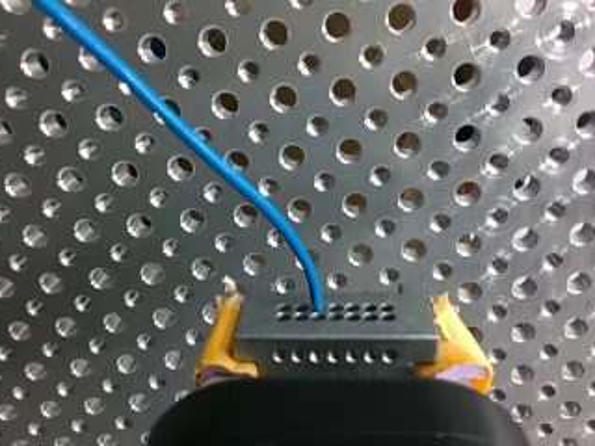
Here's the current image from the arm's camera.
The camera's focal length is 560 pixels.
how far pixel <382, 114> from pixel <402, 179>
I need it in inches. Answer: 0.9in
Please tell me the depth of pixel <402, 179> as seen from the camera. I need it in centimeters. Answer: 19.7cm
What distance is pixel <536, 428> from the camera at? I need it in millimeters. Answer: 234mm
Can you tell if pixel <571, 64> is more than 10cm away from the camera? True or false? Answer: True
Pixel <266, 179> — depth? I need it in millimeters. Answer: 201mm
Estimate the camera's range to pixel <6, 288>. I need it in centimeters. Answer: 22.8cm
